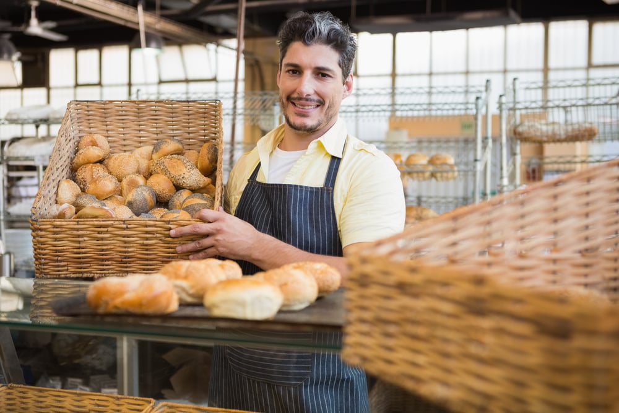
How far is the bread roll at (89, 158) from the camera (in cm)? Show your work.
Edge pixels: (71, 165), (107, 152)
Actual span ≈ 11.1 cm
Apparent span = √((107 - 71)² + (165 - 152)²) = 38 px
Focal length ≈ 590 px
Depth = focal length × actual span / apparent span = 590 × 11.1 / 38 = 172.3 cm
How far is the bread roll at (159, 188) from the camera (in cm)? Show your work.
Edge pixels: (151, 175), (168, 201)
Actual span ≈ 9.0 cm
Apparent span = √((168 - 151)² + (201 - 175)²) = 31 px
Depth = focal length × actual span / apparent span = 590 × 9.0 / 31 = 171.3 cm
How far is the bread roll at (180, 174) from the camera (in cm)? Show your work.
Edge pixels: (158, 159), (205, 186)
Actual span ≈ 15.9 cm
Apparent span = √((205 - 158)² + (186 - 159)²) = 54 px
Depth = focal length × actual span / apparent span = 590 × 15.9 / 54 = 173.7 cm
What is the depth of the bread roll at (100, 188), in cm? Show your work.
Edge pixels: (85, 188), (120, 188)
Actual span ≈ 9.5 cm
Apparent span = 120 - 85 = 35 px
Depth = focal length × actual span / apparent span = 590 × 9.5 / 35 = 160.1 cm
